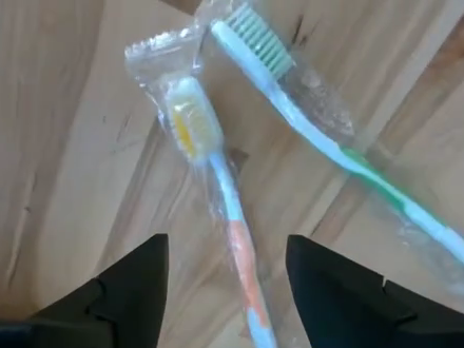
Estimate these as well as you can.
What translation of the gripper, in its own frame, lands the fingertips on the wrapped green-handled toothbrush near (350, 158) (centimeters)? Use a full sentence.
Relative to the jaws and in their own frame, the wrapped green-handled toothbrush near (350, 158) is 5.1cm to the right, 2.2cm up and 3.4cm forward.
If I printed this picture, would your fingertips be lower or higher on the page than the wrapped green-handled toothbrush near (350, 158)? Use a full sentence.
In the picture, the fingertips appear lower than the wrapped green-handled toothbrush near (350, 158).
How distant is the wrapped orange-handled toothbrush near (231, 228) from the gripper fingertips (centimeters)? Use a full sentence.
Measured at the fingertips, my distance to the wrapped orange-handled toothbrush near (231, 228) is 5.2cm.
